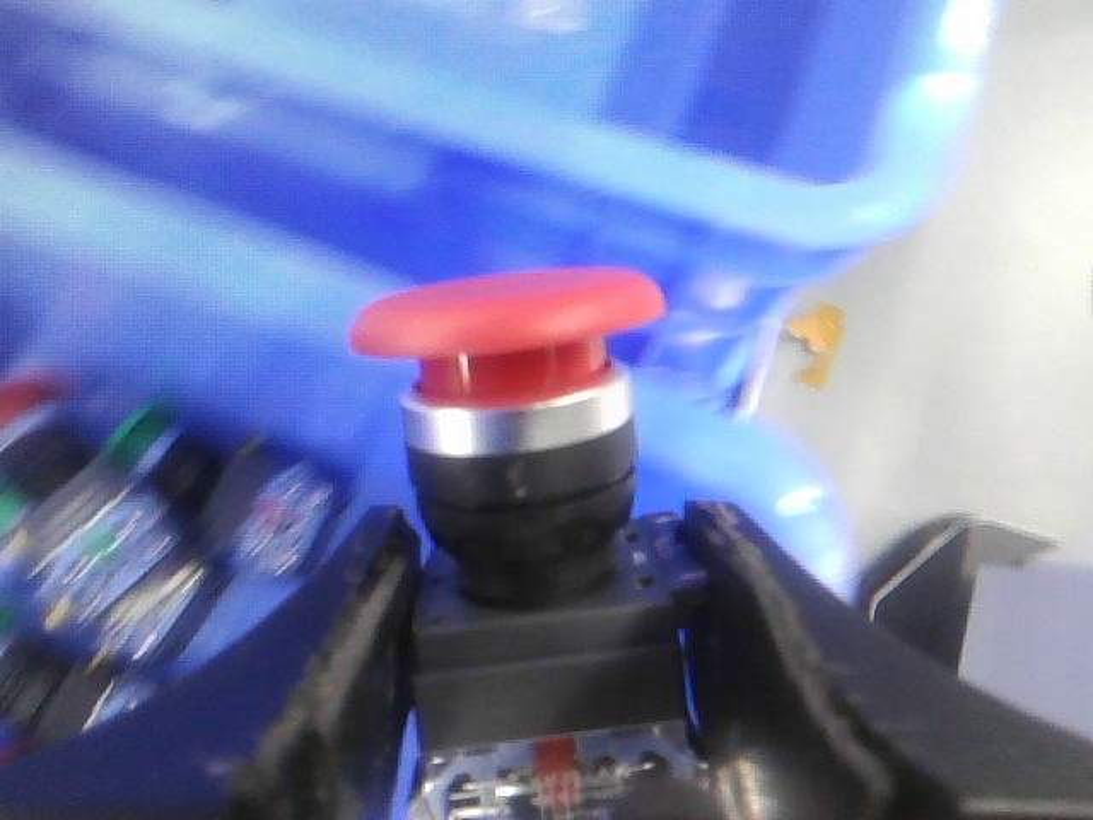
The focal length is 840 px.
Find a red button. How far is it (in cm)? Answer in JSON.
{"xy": [506, 337], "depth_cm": 8.7}
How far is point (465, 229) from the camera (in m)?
0.225
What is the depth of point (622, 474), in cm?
10.0
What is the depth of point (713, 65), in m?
0.387
